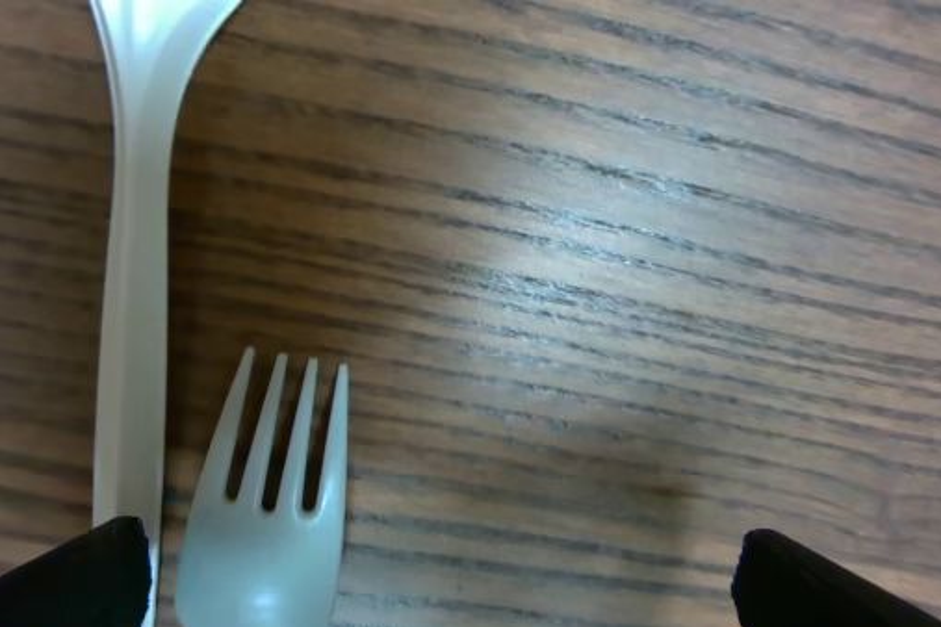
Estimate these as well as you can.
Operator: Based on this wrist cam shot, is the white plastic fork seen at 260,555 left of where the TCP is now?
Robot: yes
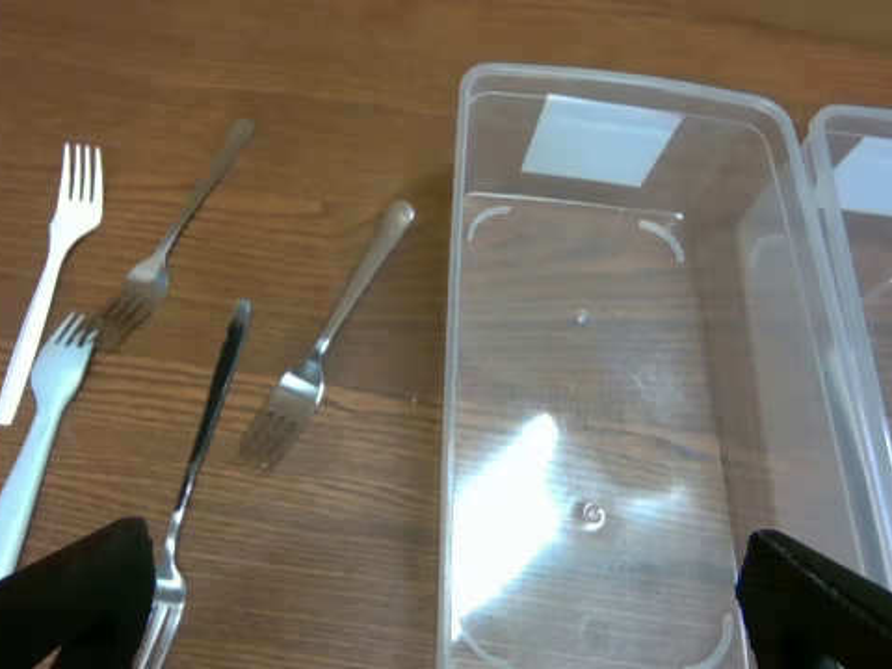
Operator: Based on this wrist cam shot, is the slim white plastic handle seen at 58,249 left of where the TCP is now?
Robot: yes
